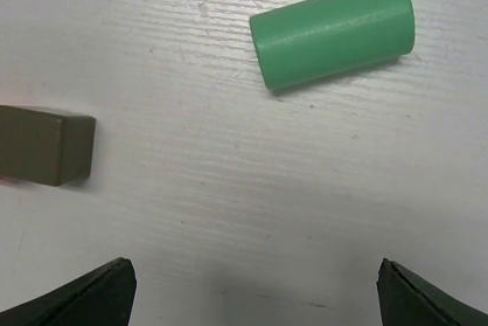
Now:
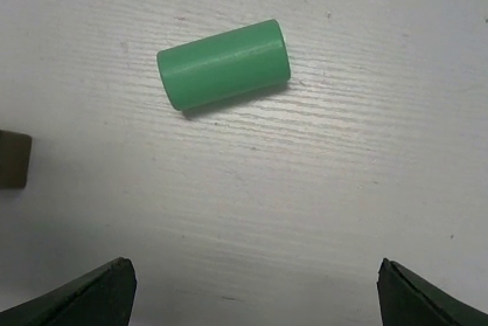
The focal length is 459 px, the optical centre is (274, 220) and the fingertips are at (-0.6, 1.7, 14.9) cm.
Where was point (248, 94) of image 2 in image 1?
[354, 70]
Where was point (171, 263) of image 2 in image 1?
[252, 265]
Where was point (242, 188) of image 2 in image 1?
[338, 183]
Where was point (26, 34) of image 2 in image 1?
out of view
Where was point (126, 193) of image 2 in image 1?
[203, 185]
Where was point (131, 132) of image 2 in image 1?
[210, 114]
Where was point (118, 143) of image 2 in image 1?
[194, 126]
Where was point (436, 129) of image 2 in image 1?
out of view
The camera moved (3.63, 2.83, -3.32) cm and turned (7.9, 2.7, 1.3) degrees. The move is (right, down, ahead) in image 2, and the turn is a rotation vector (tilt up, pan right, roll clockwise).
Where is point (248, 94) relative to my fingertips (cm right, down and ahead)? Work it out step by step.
Match in image 1: (354, 70)
Lens distortion: small
With the camera's turn undone = (354, 70) rotated by (-7.9, -2.7, -1.3) degrees = (327, 137)
Shift in x = 327 - 248 = 79 px
Pixels from centre = 327 - 274 = 53 px
Depth = (focal length * move right - pixels from centre * move ahead) / shift = (459 * 3.63 - 53 * (-3.32)) / 79 = (1666.17 - (-175.96)) / 79 = 1842.13 / 79 = 23.3 cm
Right of the camera = (x - centre x) * depth / focal length = (248 - 274) * 23.3 / 459 = -1.3 cm
Down from the camera = (y - centre y) * depth / focal length = (94 - 220) * 23.3 / 459 = -6.4 cm
Offset = (right, down, depth) - fingertips = (-1.3, -6.4, 23.3) - (-0.6, 1.7, 14.9) = (-0.7, -8.1, 8.4) cm
If I closed now, would that point be between the fingertips? no
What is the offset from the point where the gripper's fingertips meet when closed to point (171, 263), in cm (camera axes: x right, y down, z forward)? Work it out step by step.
Match in image 1: (252, 265)
Lens distortion: small
With the camera's turn undone = (252, 265) rotated by (-7.9, -2.7, -1.3) degrees = (231, 331)
Shift in y = 331 - 263 = 68 px
Pixels from centre = 331 - 220 = 111 px
Depth = (focal length * move down - pixels from centre * move ahead) / shift = (459 * 2.83 - 111 * (-3.32)) / 68 = (1298.97 - (-368.52)) / 68 = 1667.49 / 68 = 24.5 cm
Right of the camera = (x - centre x) * depth / focal length = (171 - 274) * 24.5 / 459 = -5.5 cm
Down from the camera = (y - centre y) * depth / focal length = (263 - 220) * 24.5 / 459 = 2.3 cm
Offset = (right, down, depth) - fingertips = (-5.5, 2.3, 24.5) - (-0.6, 1.7, 14.9) = (-4.9, 0.6, 9.6) cm
If I closed now, would that point be between the fingertips? no
